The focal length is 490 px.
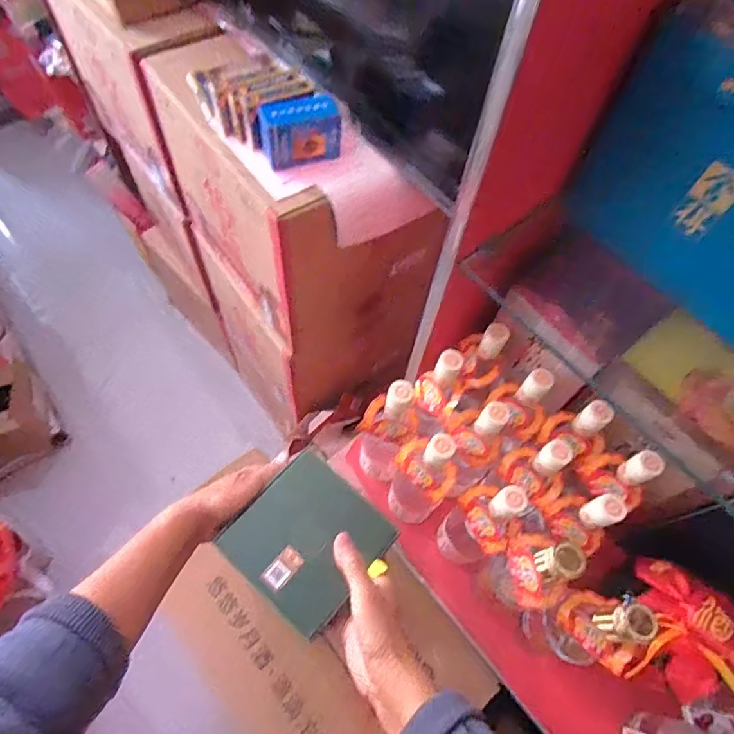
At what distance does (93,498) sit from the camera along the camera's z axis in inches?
63.07

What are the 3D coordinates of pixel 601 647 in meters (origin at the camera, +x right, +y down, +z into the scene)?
(0.241, 0.288, 0.500)

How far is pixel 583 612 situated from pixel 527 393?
9.49 inches

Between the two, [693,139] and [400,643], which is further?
[693,139]

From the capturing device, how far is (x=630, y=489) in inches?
23.05

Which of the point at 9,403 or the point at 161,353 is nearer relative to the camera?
the point at 9,403

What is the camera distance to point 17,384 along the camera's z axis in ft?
3.913

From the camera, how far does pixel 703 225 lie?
16.88 inches

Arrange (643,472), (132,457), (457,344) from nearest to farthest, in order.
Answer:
(643,472) < (457,344) < (132,457)

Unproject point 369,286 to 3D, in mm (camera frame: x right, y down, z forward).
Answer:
(5, -137, 836)

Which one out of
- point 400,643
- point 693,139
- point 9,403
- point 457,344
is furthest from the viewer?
point 9,403

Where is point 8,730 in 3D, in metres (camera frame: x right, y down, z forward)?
(-0.210, 0.213, 0.285)

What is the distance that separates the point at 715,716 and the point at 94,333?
72.26 inches

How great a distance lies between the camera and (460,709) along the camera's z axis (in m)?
0.333

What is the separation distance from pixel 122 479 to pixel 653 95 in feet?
5.723

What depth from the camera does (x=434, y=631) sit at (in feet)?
2.267

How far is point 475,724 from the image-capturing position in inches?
12.75

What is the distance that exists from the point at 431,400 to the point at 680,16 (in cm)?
44.1

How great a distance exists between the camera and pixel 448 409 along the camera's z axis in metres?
0.611

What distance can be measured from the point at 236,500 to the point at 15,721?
21.9cm

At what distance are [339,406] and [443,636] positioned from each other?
47.9 cm

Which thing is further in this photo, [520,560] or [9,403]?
[9,403]

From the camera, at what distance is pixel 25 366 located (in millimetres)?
1208
